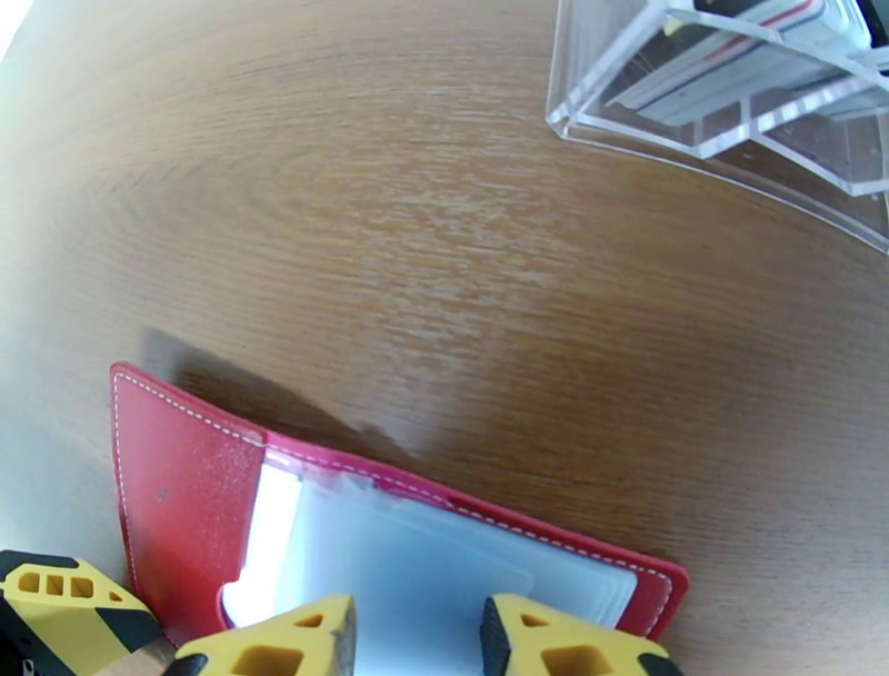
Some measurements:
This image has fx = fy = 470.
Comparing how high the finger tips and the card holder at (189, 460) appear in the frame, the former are lower.
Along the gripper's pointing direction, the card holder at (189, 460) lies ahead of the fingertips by 0.024 m.
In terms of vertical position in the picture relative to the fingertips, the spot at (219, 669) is further down.
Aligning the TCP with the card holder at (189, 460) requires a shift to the left.
